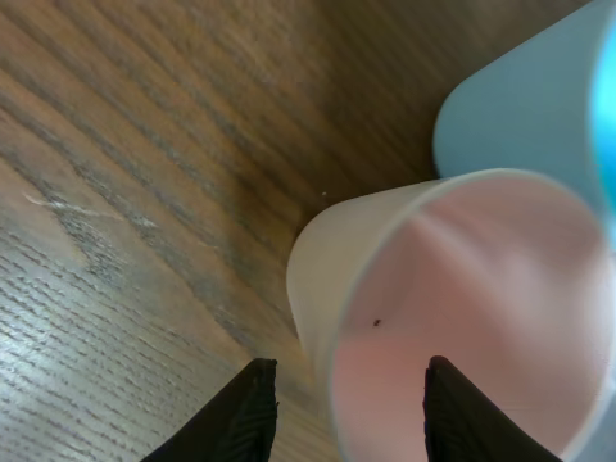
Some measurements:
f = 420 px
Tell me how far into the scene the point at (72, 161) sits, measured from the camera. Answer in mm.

about 137 millimetres

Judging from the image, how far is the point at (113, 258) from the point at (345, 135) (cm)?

about 9.2 centimetres

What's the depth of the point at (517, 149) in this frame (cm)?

about 11.3 centimetres

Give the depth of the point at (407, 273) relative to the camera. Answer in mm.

about 157 millimetres

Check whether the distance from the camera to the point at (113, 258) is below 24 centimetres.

yes

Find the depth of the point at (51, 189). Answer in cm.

about 13.6 centimetres

